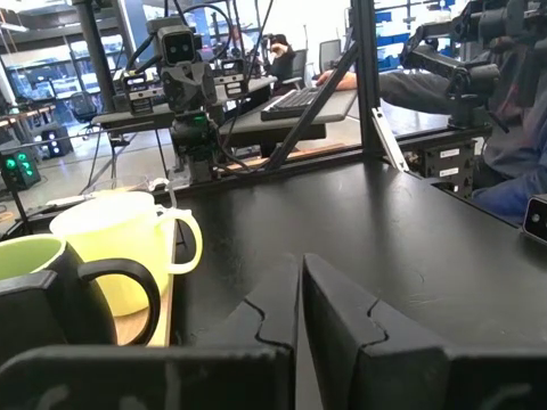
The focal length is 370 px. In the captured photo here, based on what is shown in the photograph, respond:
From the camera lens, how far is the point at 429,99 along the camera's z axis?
888 mm

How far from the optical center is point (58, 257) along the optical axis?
20.3 centimetres

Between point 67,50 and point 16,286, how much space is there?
5.171 meters

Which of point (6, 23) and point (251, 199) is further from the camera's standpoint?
point (6, 23)

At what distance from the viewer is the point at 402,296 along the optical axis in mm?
356

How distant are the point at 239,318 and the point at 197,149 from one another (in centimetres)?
69.8

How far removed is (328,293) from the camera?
0.079m

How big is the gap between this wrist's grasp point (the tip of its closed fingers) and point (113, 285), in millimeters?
234

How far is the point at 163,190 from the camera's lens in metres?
0.766

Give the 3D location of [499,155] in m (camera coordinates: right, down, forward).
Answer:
(0.482, -0.105, 0.791)

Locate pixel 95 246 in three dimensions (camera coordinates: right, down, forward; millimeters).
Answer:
(-137, 32, 278)

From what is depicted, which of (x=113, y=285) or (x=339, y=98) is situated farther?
(x=339, y=98)

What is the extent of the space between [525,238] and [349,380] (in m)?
0.434

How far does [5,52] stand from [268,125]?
4.779 metres

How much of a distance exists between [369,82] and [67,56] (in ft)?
15.705

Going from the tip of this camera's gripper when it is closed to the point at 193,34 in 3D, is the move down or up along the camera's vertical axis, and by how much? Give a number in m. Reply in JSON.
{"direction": "up", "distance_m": 0.273}

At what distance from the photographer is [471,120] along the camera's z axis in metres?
0.814

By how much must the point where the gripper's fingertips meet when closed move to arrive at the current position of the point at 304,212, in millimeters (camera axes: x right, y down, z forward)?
(41, -8, 468)

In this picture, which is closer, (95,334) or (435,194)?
(95,334)

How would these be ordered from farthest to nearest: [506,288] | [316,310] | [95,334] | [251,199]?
[251,199]
[506,288]
[95,334]
[316,310]

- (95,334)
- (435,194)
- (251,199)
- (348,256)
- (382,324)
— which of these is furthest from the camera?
(251,199)

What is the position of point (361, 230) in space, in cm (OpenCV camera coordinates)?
(11.7, 3.4, 49.4)

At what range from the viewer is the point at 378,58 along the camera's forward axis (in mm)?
730

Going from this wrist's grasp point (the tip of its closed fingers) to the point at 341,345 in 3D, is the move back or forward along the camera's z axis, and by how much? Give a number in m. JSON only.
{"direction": "back", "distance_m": 0.040}

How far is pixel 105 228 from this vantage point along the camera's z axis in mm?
281

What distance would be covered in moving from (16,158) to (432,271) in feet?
14.238

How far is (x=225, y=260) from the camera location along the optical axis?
1.573 ft
